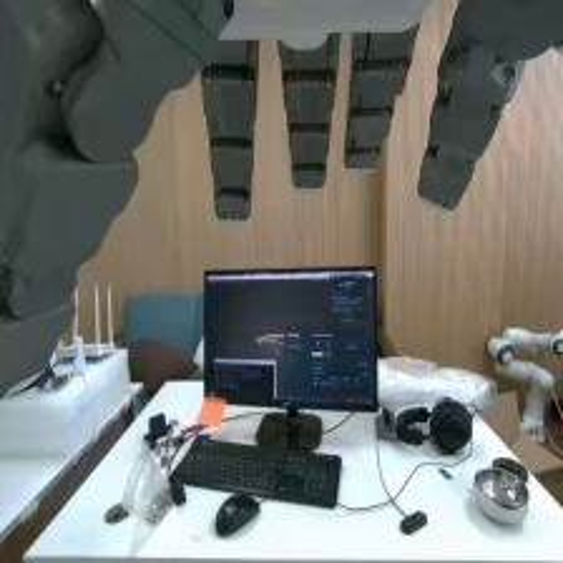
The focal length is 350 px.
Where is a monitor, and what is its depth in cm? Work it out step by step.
Position in the image: (292, 340)
Edge pixels: (207, 349), (375, 349)
Size in the image = 375 - 207 = 168 px
Actual size ≈ 52.3 cm
Depth = focal length * actual size / size in the image = 350 * 52.3 / 168 = 109.0 cm
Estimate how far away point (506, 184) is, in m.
2.478
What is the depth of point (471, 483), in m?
0.873
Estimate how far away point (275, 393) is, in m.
1.064
